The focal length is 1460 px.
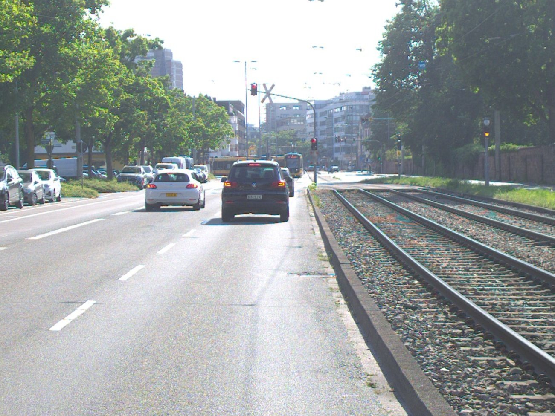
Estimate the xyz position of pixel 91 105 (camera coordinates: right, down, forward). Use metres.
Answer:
(-10.15, -5.57, 79.29)

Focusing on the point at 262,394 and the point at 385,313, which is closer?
the point at 262,394

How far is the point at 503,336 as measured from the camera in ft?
42.7

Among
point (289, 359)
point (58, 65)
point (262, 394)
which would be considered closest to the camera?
point (262, 394)

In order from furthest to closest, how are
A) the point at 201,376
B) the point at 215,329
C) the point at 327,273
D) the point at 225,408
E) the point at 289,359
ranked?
1. the point at 327,273
2. the point at 215,329
3. the point at 289,359
4. the point at 201,376
5. the point at 225,408

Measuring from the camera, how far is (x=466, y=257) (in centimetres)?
2461

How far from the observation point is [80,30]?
68.7 metres

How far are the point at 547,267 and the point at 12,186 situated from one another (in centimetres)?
3615

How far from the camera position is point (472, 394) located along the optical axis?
9705mm

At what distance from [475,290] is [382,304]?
3.46 metres

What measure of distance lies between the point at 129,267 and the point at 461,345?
10.5 m

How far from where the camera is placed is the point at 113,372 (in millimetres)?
10990

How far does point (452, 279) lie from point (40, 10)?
135 ft

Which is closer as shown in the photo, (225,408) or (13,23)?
(225,408)

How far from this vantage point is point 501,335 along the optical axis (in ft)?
42.9

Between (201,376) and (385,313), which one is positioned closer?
(201,376)

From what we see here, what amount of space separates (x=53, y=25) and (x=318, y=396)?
59469 mm

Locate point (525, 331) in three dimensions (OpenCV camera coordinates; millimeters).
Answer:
(2340, 1158, 13882)

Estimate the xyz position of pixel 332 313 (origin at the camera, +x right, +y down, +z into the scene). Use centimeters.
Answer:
(58, 111, 1549)

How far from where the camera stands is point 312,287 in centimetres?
1874

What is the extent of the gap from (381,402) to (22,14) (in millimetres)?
51744

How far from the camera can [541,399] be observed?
9.64 metres

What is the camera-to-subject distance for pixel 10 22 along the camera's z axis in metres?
57.6
